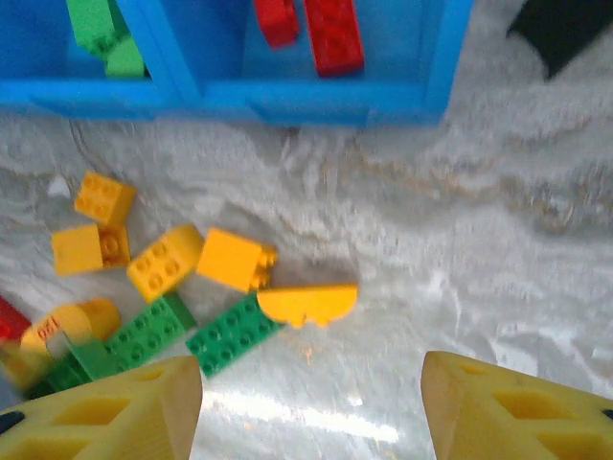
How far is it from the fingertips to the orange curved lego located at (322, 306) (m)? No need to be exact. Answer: 0.14 m
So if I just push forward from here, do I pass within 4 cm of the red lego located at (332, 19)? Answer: No
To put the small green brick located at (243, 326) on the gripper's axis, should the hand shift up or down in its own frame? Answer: Down
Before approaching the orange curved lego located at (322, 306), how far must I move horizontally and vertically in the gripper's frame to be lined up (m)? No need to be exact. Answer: Right 0.01 m, down 0.07 m
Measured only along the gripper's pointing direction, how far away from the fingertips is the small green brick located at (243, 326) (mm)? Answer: 130 mm
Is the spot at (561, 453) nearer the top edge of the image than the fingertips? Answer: No
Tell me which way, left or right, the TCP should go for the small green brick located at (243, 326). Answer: Left
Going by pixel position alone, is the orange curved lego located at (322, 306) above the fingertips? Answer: Yes
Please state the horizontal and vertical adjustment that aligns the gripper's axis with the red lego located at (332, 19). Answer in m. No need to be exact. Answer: Right 0.02 m, up 0.09 m
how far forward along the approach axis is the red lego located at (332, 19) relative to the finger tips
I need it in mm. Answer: 208 mm
